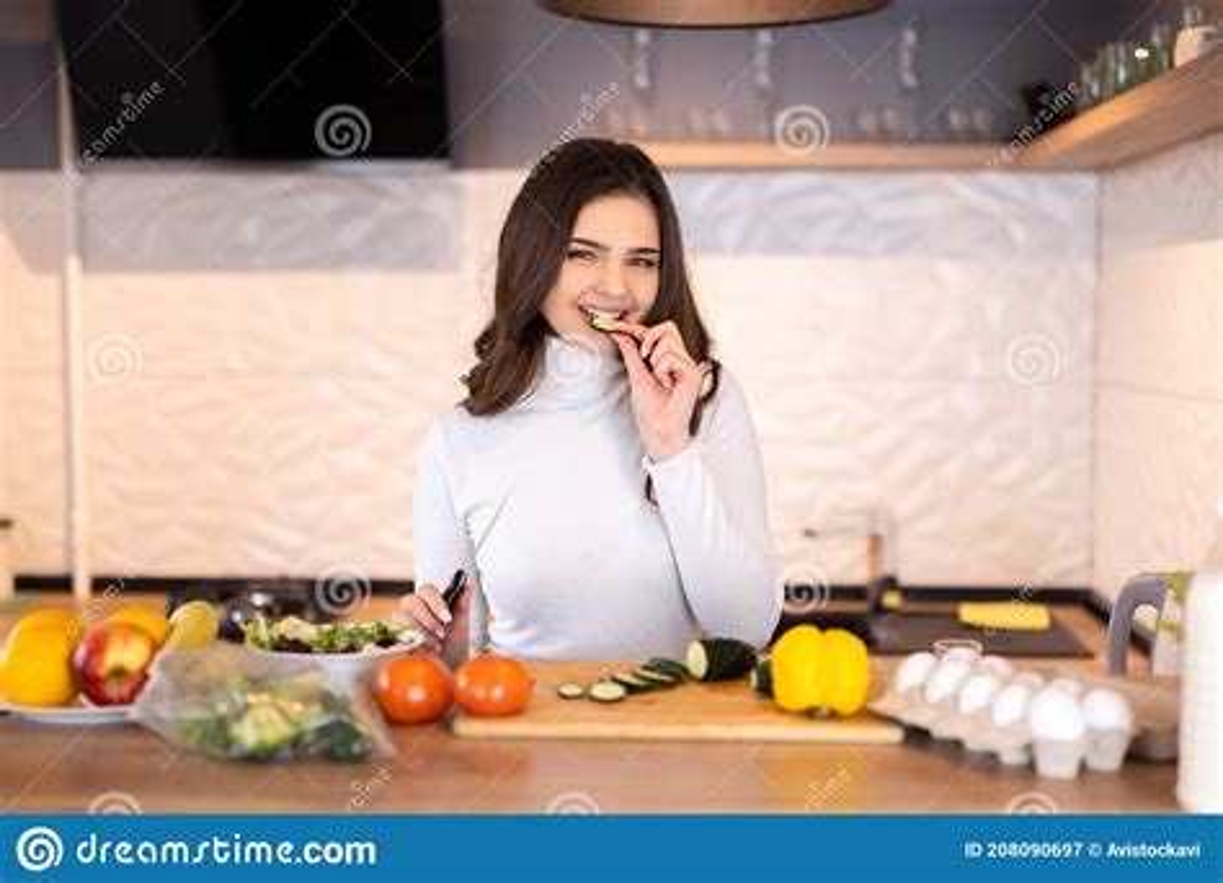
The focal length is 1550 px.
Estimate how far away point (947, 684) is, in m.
1.344
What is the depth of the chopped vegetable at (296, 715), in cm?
126.9
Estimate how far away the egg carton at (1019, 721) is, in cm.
126.9
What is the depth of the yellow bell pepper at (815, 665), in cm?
138.2
